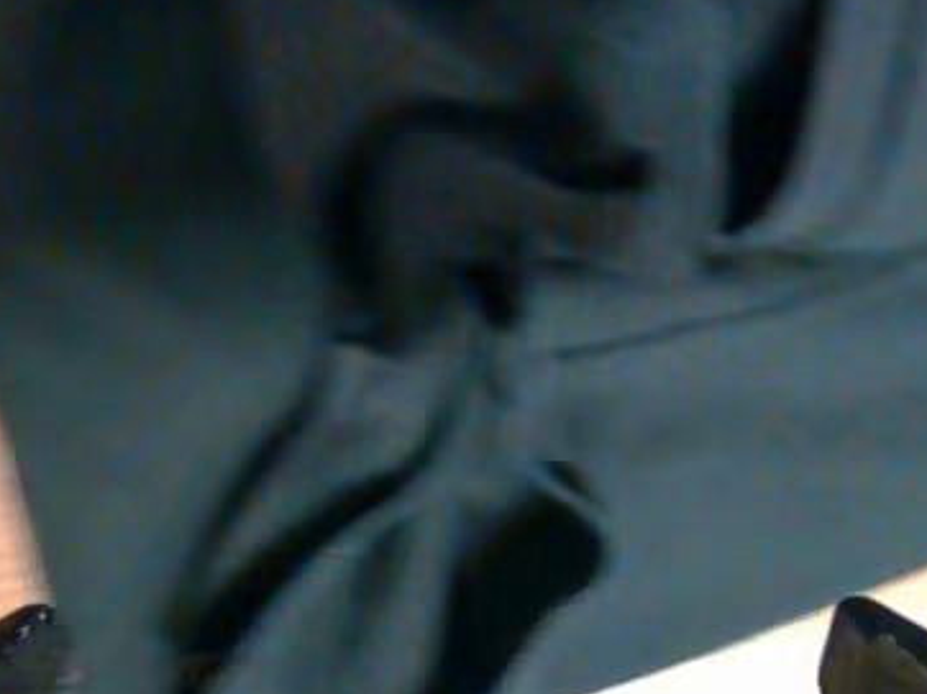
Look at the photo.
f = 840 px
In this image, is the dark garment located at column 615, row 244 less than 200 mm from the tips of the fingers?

yes

